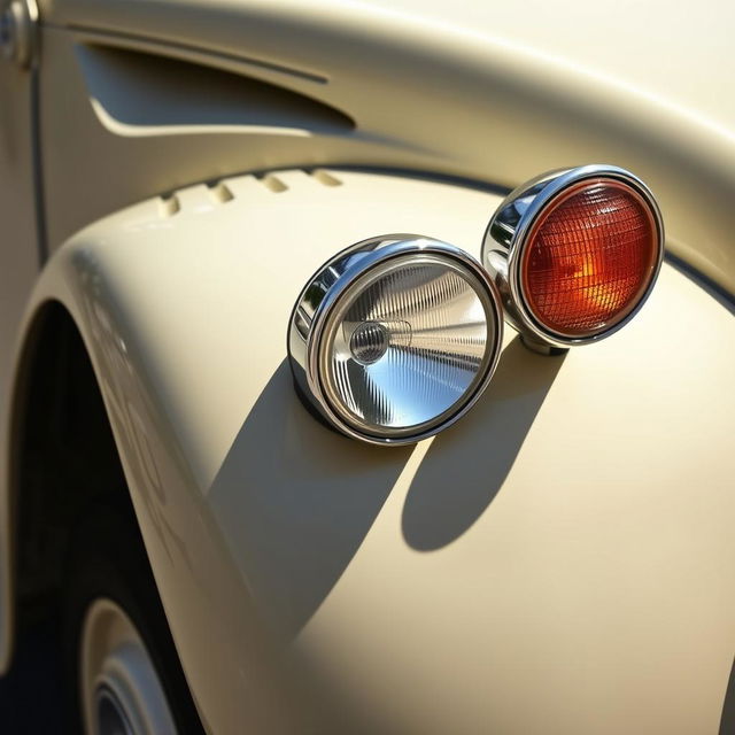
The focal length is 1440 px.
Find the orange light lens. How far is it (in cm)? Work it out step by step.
Location: (589, 257)
Edges: (552, 331), (626, 185)
Apparent span = sqrt((626 - 552)^2 + (331 - 185)^2) = 164 px
Physical span: about 13.7 cm
Depth = focal length * physical span / apparent span = 1440 * 13.7 / 164 = 120.3 cm
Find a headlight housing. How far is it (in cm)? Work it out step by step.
Location: (396, 338)
Edges: (307, 402), (484, 271)
Apparent span = sqrt((484 - 307)^2 + (402 - 271)^2) = 220 px
Physical span: about 17.7 cm
Depth = focal length * physical span / apparent span = 1440 * 17.7 / 220 = 115.9 cm
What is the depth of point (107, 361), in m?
1.295
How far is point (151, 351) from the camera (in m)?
1.255
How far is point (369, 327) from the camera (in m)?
1.160
